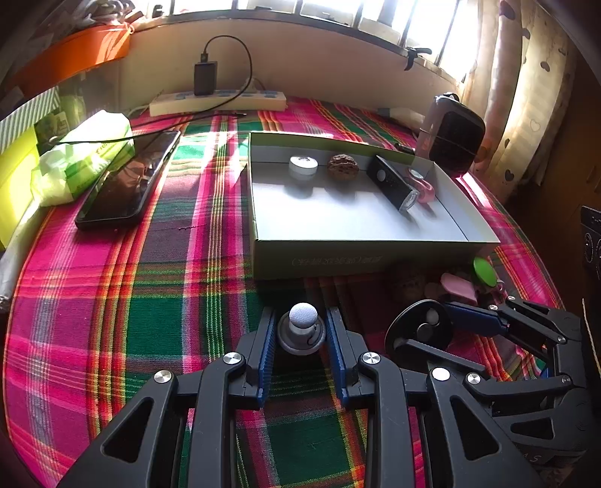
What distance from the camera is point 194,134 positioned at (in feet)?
0.847

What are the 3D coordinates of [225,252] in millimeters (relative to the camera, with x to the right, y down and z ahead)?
(-51, -2, 152)

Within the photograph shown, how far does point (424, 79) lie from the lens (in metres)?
0.439

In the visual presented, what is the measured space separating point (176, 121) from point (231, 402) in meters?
0.388

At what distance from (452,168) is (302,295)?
14.07 inches

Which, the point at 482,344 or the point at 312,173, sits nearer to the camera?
the point at 482,344

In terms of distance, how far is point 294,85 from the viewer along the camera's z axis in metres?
0.437

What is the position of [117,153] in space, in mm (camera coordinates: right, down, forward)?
(-215, -119, 188)

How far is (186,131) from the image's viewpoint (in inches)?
10.34

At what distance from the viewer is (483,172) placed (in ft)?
1.401

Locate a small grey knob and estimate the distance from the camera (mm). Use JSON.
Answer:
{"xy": [301, 330], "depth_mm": 104}

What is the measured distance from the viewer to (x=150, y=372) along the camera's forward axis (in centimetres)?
9.4

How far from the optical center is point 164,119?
0.959 ft

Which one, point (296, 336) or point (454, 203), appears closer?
point (296, 336)

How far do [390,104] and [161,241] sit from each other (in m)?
0.637

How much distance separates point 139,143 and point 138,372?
27.3 cm

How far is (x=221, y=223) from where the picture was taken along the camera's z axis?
166 mm
